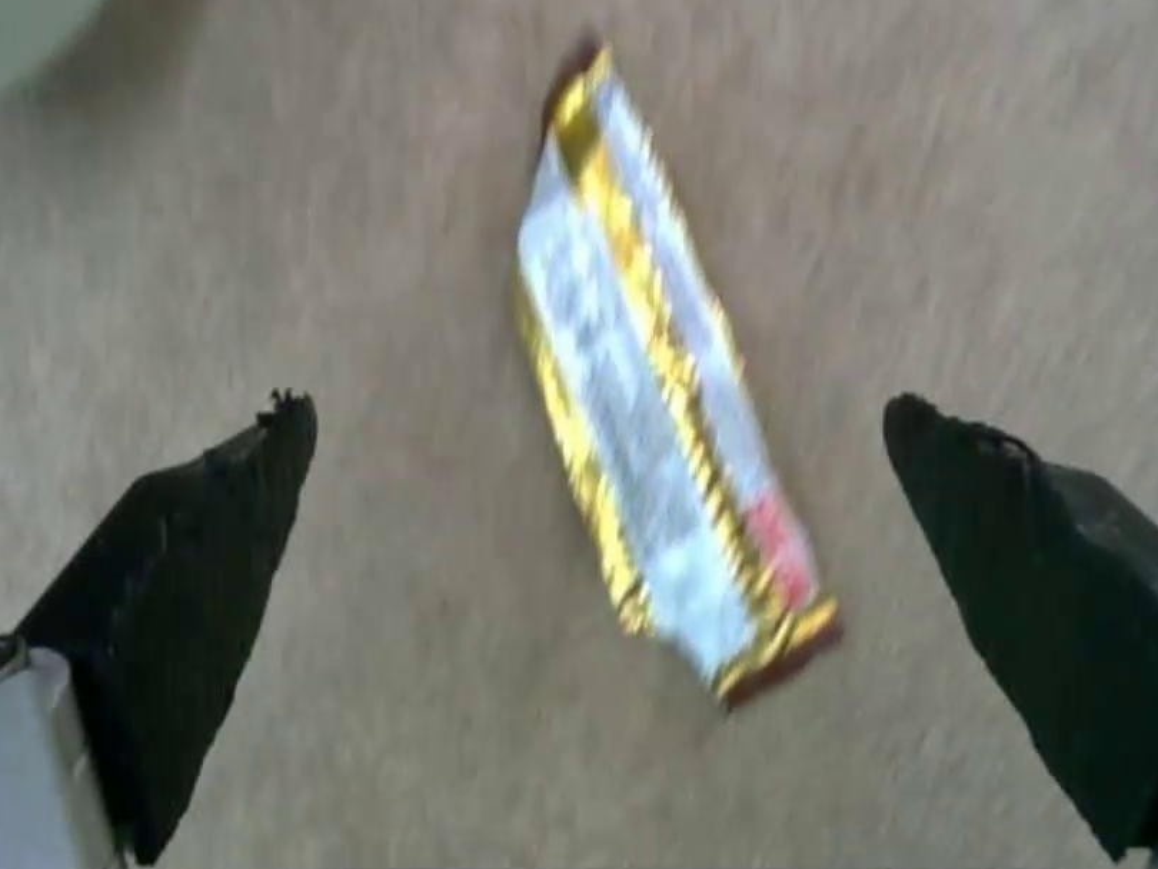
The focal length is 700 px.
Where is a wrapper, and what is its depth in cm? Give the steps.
Pixel: (661, 465)
Edge pixels: (548, 416), (735, 345)
Size in the image = sqrt((735 - 548)^2 + (416 - 345)^2) = 200 px
True size ≈ 7.5 cm
Distance = focal length * true size / size in the image = 700 * 7.5 / 200 = 26.2 cm
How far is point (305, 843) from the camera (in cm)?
27.7
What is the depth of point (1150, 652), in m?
0.073
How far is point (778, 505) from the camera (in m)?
0.264
